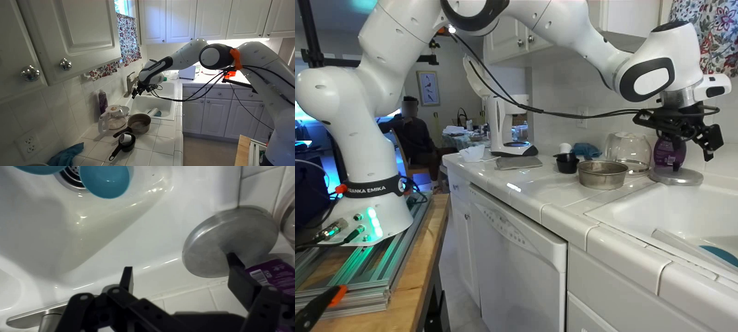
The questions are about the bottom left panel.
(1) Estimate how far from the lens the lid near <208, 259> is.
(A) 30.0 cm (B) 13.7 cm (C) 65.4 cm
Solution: A
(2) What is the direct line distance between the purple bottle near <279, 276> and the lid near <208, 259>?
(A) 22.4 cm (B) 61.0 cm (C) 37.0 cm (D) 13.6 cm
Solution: D
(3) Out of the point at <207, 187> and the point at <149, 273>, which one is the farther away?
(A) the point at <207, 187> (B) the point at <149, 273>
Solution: B
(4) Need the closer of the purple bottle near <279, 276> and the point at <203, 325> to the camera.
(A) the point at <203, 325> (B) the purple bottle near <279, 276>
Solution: A
